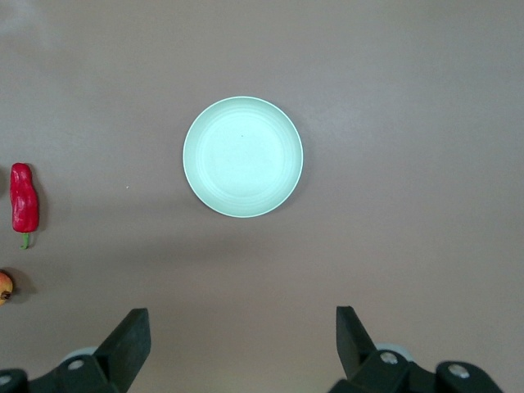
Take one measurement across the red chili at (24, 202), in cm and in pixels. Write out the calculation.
Physical size: about 17.3 cm
Edges: (21, 163), (28, 246)
Size in pixels = sqrt((28 - 21)^2 + (246 - 163)^2) = 83 px
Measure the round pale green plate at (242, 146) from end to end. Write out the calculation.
Physical size: about 22.6 cm
Edges: (243, 97), (243, 217)
Size in pixels = 217 - 97 = 120 px
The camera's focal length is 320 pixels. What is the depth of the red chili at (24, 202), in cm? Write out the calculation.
Depth = focal length * physical size / size in pixels = 320 * 17.3 / 83 = 66.7 cm
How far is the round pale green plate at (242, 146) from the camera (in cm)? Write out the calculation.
Depth = focal length * physical size / size in pixels = 320 * 22.6 / 120 = 60.3 cm
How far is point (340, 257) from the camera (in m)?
0.64
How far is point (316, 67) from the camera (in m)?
0.59
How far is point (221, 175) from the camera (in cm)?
61.5
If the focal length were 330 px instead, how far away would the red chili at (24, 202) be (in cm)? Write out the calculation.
Depth = focal length * physical size / size in pixels = 330 * 17.3 / 83 = 68.8 cm
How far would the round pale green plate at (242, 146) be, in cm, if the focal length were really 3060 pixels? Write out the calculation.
Depth = focal length * physical size / size in pixels = 3060 * 22.6 / 120 = 576.3 cm
